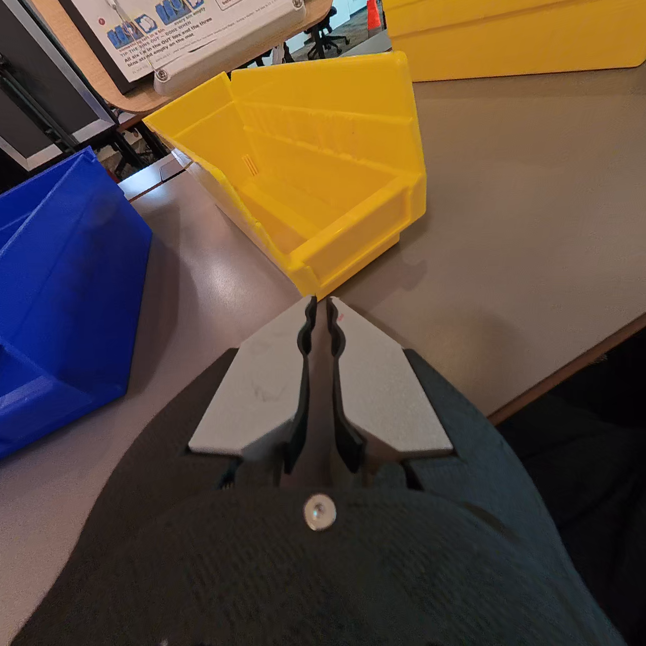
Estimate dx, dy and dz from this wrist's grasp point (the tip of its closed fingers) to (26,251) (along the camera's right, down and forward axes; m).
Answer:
(-0.182, -0.029, 0.014)

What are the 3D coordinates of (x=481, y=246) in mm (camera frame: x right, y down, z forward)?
(103, -50, 177)

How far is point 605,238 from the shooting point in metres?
0.151

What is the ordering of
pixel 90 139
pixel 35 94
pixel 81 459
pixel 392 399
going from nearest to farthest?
pixel 392 399 → pixel 81 459 → pixel 35 94 → pixel 90 139

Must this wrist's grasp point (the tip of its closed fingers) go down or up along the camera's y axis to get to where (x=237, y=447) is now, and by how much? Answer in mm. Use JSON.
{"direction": "down", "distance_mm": 44}

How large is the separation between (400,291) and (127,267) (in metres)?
0.268

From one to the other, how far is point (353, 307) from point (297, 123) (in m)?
0.166

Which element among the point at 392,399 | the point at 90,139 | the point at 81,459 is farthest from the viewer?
the point at 90,139

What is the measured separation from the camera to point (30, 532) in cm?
16.1

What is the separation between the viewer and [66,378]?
0.159 metres

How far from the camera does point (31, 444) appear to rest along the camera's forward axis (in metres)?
0.204

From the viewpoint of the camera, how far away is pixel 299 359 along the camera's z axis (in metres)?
0.091

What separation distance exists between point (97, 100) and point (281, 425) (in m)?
0.932

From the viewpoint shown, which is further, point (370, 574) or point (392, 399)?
point (392, 399)

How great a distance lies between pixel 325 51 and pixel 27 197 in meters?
5.719

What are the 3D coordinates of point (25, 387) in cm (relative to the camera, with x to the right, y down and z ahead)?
(-17.5, 3.8, 15.9)

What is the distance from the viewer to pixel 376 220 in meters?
0.157

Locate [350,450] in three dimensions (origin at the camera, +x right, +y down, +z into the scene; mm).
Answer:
(8, 35, 75)

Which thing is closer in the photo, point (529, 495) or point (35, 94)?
point (529, 495)

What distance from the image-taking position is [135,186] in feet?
1.757

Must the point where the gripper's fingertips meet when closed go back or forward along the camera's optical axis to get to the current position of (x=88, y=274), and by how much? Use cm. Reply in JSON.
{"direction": "forward", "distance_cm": 6.1}

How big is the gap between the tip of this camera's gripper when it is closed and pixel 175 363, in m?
0.132

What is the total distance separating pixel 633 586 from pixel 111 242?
0.478 m

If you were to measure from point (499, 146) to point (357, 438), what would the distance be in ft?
0.923

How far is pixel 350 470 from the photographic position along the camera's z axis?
125mm

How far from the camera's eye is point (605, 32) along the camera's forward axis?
227 millimetres

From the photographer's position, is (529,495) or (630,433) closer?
(529,495)
